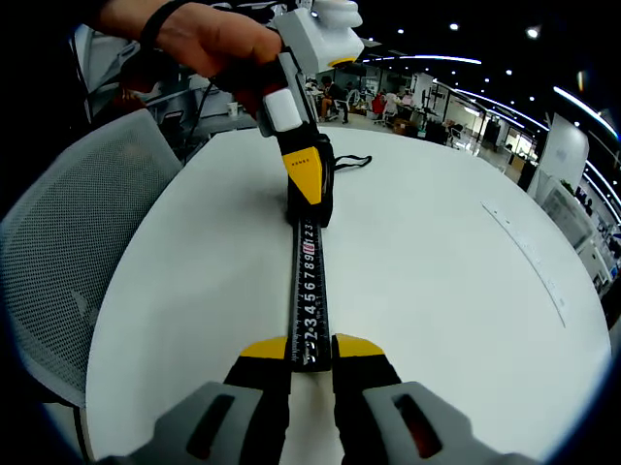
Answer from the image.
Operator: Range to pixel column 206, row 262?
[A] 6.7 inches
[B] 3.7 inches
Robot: A
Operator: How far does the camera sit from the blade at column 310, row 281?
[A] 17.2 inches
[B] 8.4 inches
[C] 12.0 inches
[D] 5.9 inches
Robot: D
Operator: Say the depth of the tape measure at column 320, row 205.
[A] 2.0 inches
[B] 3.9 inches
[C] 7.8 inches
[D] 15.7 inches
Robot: C
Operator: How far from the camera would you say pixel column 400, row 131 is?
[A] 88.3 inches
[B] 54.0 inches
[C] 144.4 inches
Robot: C
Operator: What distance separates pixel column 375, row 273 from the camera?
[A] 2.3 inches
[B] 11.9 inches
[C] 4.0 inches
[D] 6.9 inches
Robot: D
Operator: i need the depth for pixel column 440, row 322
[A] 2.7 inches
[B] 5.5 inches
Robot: B
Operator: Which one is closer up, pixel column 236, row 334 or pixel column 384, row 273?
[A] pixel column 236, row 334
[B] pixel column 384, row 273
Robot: A
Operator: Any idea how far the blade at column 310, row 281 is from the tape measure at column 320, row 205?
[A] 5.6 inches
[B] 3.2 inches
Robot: B
